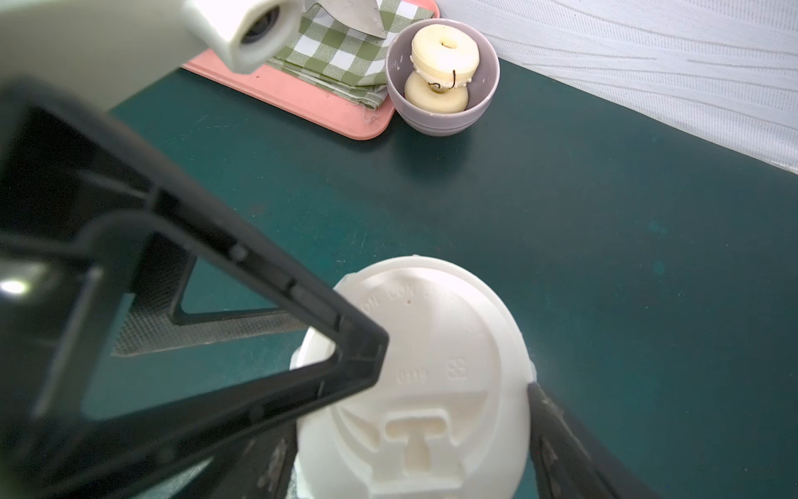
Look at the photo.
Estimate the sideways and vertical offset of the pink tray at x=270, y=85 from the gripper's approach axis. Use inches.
left 6.7 and up 3.9
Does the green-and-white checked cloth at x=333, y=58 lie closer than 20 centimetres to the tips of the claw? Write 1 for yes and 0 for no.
0
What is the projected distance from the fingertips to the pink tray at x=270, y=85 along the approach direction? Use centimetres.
33.6
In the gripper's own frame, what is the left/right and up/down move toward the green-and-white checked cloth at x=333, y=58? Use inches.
left 3.7 and up 5.1
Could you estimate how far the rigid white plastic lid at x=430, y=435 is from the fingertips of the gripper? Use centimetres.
1.3
